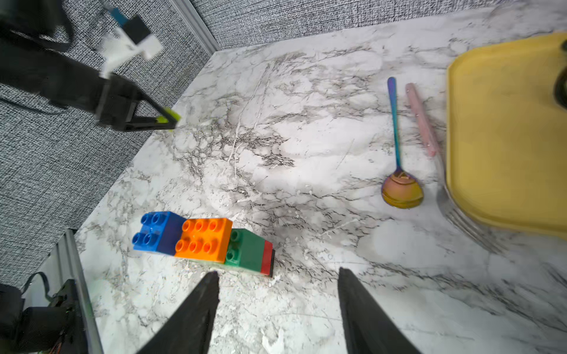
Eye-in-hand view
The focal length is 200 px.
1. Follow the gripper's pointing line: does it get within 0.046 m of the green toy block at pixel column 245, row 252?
No.
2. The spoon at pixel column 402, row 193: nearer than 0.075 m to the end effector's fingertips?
No.
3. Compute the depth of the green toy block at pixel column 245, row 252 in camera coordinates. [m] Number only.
0.185
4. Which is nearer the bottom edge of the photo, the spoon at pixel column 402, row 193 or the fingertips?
The fingertips.
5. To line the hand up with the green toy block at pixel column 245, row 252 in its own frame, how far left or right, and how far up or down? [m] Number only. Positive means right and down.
(-0.030, 0.058)
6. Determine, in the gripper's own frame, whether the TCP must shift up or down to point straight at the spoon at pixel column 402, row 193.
down
